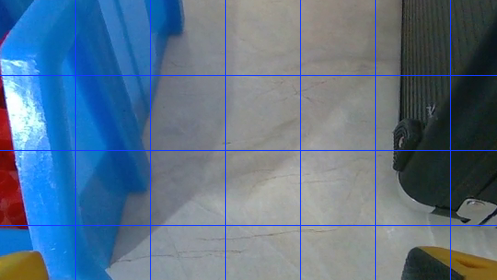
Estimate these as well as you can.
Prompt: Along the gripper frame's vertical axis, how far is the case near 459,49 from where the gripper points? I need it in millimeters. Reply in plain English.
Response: In the gripper's frame, the case near 459,49 sits relative to its pointing line, up or down, at 42 mm up.

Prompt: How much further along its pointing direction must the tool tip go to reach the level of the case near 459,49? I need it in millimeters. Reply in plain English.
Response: Ignoring sideways offset, the case near 459,49 is ahead of the fingertips along the tool axis by 62 mm.

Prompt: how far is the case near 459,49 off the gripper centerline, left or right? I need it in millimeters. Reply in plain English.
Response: Relative to the jaws, the side-to-side position of the case near 459,49 is 85 mm right.

